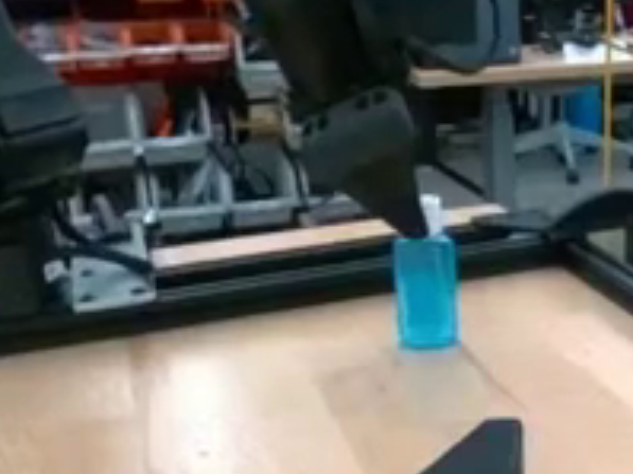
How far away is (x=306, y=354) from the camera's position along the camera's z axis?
0.63 metres

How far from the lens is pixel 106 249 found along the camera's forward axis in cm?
72.6

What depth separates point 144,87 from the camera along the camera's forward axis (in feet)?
7.67

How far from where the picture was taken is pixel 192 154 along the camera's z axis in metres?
2.30

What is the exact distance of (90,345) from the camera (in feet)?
2.22

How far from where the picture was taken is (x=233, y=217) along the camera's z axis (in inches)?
90.35

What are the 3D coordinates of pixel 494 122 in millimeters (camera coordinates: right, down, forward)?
(455, -290, 2586)

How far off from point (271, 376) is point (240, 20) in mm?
1793

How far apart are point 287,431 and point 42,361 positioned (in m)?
0.19

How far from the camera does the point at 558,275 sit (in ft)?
2.38

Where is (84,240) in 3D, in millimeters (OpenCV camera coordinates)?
(-144, 3, 718)

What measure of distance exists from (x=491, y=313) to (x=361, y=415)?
0.504 feet

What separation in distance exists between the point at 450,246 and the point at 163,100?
1816mm

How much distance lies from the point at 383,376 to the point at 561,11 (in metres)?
2.23

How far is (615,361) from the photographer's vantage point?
22.52 inches

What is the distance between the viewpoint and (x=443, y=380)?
57.4 centimetres

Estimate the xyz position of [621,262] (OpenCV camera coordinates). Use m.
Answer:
(0.211, 0.017, 0.687)
